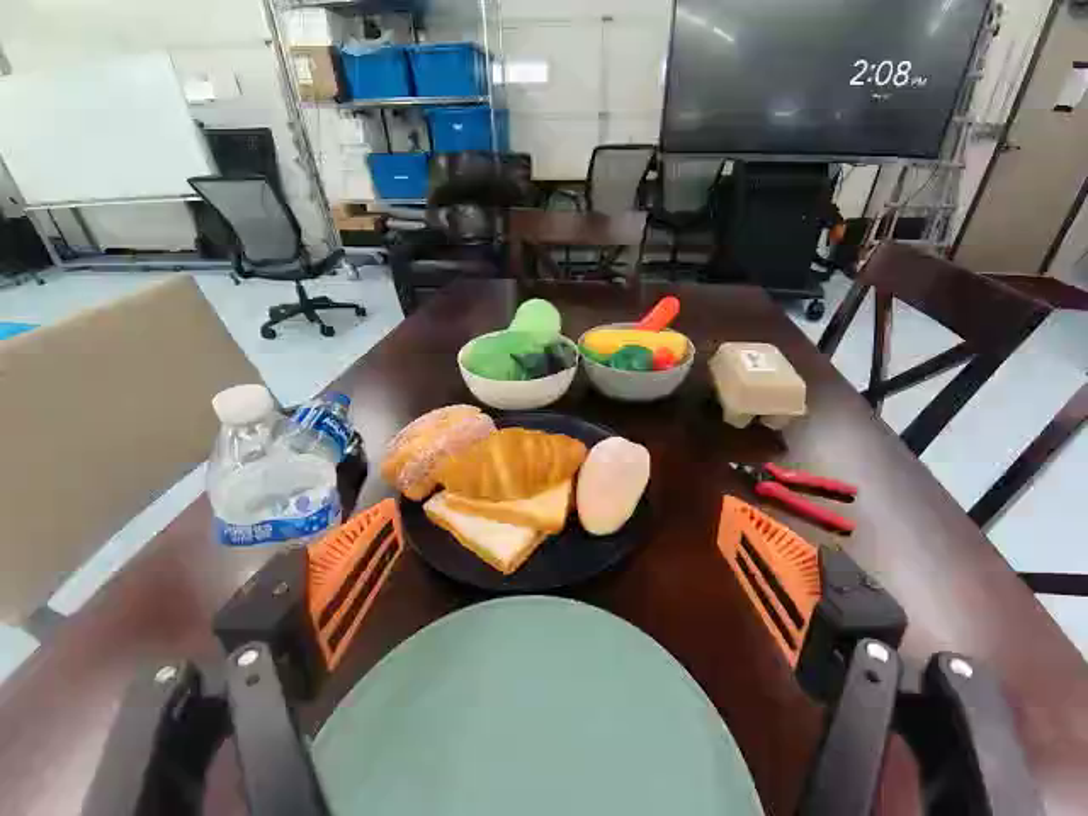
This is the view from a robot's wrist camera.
Input: In the real world, how wide is the bun at [611, 487]?
Output: approximately 0.062 metres
Input: Depth to the black plate at [587, 558], please.
Output: approximately 0.355 metres
Input: In this picture, how far from the camera is the bun at [611, 487]?
Output: approximately 0.368 metres
Input: If you measured straight from the bun at [611, 487] to the croissant at [517, 459] with a ruler, what would you get?
Output: approximately 0.088 metres
